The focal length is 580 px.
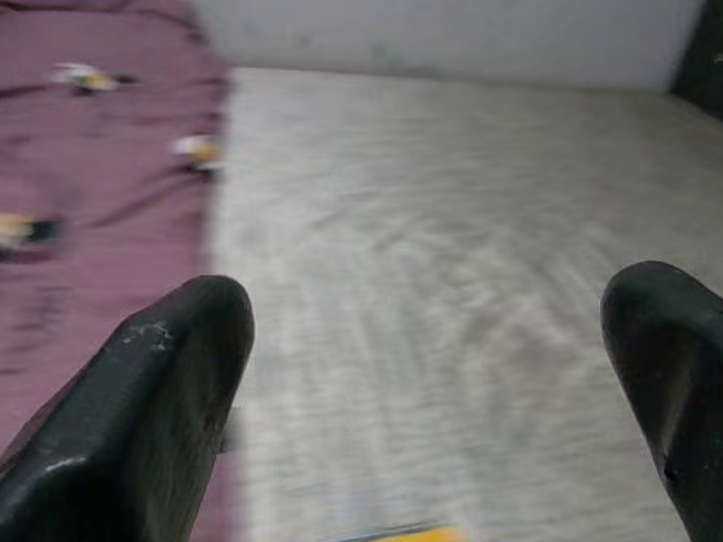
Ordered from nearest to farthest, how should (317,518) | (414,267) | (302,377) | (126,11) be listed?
1. (317,518)
2. (302,377)
3. (414,267)
4. (126,11)

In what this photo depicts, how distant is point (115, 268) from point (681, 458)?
630 millimetres

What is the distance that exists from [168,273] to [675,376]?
0.608 metres

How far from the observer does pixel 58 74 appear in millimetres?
1015

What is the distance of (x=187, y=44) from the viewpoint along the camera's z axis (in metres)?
1.156

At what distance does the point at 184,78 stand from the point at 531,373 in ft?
2.765

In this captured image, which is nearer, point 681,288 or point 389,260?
point 681,288

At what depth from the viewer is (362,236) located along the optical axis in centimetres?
79.0

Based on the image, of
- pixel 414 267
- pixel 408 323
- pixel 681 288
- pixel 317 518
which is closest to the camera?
pixel 681 288

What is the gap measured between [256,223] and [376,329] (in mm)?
257

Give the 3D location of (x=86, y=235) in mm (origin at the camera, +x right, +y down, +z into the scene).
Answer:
(-315, -41, 681)

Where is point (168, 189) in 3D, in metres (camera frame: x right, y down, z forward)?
(-0.259, -0.109, 0.794)

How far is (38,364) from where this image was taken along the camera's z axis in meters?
0.520

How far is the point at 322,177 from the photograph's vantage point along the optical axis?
0.921m

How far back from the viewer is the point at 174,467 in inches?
2.95

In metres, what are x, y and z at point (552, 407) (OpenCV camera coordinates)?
(0.191, 0.136, 0.564)

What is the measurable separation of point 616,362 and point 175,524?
7.3 cm

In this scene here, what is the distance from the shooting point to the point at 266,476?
0.476 metres

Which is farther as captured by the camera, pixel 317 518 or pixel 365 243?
pixel 365 243

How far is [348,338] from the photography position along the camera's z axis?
620mm

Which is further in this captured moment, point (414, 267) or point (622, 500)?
point (414, 267)

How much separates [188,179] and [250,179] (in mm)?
97

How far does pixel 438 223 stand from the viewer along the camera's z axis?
0.841m
